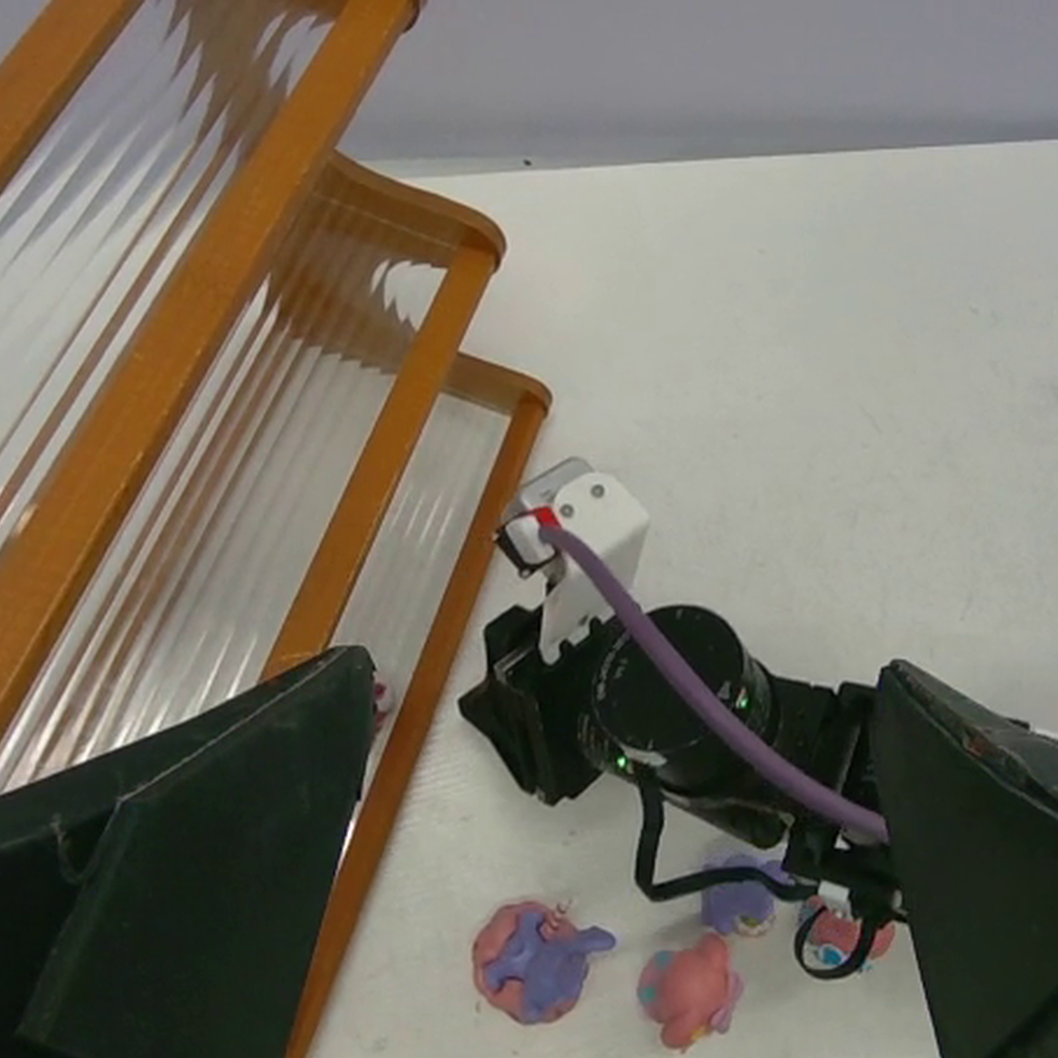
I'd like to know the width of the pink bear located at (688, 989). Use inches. I'd put it at 2.0in.
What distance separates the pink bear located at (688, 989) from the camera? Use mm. 467mm from the camera.
